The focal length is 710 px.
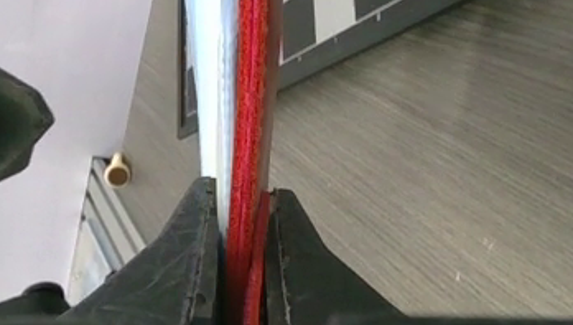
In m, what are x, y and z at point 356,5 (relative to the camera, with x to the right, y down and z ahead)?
(0.035, -0.078, 0.353)

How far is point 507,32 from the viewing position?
0.968ft

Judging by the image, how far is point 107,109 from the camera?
2.555 feet

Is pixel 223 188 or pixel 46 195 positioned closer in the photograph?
pixel 223 188

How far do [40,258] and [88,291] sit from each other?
8.7 cm

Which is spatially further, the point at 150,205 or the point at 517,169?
the point at 150,205

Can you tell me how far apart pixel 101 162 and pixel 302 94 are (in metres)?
0.417

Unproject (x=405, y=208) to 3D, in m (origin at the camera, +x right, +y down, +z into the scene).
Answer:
(0.056, 0.022, 0.343)

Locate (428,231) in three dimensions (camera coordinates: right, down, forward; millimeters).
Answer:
(64, 31, 329)

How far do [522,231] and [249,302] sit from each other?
20.5 centimetres

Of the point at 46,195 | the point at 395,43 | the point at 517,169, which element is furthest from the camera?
the point at 46,195

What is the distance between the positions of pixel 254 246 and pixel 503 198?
0.206m

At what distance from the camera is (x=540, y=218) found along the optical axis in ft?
0.905

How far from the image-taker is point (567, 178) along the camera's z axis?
0.267 m

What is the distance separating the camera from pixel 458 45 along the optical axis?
31.8 cm

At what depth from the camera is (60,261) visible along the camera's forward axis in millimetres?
839

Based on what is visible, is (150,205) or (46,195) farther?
(46,195)

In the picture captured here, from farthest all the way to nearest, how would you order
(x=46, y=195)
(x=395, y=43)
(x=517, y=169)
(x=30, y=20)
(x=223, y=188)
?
(x=46, y=195)
(x=30, y=20)
(x=395, y=43)
(x=517, y=169)
(x=223, y=188)

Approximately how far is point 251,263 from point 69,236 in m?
0.768

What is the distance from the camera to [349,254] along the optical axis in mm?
379

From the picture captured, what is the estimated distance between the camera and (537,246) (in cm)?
27.7

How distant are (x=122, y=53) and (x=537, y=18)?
0.555 metres

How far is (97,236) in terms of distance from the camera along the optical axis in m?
0.764
